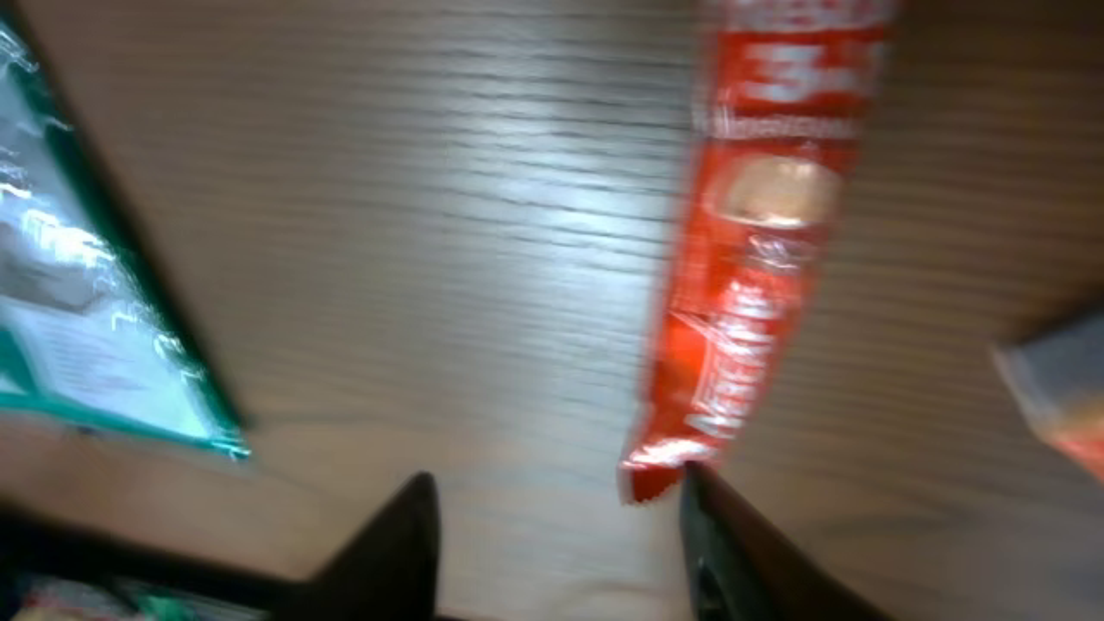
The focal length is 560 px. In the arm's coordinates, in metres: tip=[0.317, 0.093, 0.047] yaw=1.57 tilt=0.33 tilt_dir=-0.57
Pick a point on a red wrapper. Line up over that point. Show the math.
Red wrapper: at (799, 50)
Where the gripper would land: (591, 293)
Error right in the picture ~ 0.029 m
Error up in the picture ~ 0.064 m
Picture right, in the arm's axes = (cos(yaw), sin(yaw)) = (cos(1.57), sin(1.57)) = (0.001, 1.000)
Picture up, in the arm's axes = (-sin(yaw), cos(yaw)) = (-1.000, 0.001)
Move = error right * picture right + error up * picture up = 0.029 * (0.001, 1.000) + 0.064 * (-1.000, 0.001) = (-0.064, 0.029) m
Target = tip + move = (0.317, 0.093) + (-0.064, 0.029) = (0.253, 0.122) m
Distance to move = sqrt((-0.064)**2 + 0.029**2) = 0.070 m
Lined up before the move (within 0.02 m)? 0.070 >= 0.02, so no
